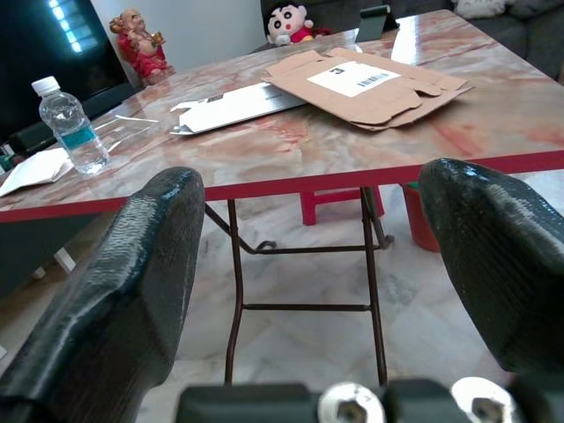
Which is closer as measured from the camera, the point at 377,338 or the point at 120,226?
the point at 120,226

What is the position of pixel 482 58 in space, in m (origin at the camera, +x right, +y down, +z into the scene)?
(0.288, -0.212, 0.509)

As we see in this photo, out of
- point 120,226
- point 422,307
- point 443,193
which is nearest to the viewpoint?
point 120,226

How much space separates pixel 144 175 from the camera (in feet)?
1.427

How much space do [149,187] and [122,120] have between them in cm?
73.1

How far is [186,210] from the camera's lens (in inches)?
3.13

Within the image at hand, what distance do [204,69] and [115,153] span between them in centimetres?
52.9

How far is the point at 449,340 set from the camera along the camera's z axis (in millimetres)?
900

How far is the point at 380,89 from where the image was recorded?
44.1cm

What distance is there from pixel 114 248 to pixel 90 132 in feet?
1.694

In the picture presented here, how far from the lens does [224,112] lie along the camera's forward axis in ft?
1.721

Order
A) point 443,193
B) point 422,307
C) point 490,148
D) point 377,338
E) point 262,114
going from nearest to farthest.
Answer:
point 443,193 < point 490,148 < point 262,114 < point 377,338 < point 422,307

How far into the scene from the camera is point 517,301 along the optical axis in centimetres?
6.1

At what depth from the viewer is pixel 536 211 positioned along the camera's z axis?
0.204 feet

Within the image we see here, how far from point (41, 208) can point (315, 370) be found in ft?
2.442

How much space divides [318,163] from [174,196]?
0.956 feet

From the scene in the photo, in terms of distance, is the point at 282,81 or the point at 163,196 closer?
the point at 163,196

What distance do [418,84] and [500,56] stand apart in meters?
0.165

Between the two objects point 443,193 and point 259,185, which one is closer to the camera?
point 443,193

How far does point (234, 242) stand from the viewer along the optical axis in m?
0.962

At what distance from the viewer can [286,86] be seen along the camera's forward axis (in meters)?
0.501

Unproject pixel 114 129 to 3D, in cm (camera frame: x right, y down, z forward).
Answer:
(-31.8, -14.7, 67.8)

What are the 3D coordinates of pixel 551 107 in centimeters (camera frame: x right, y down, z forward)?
(26.6, -9.7, 35.0)
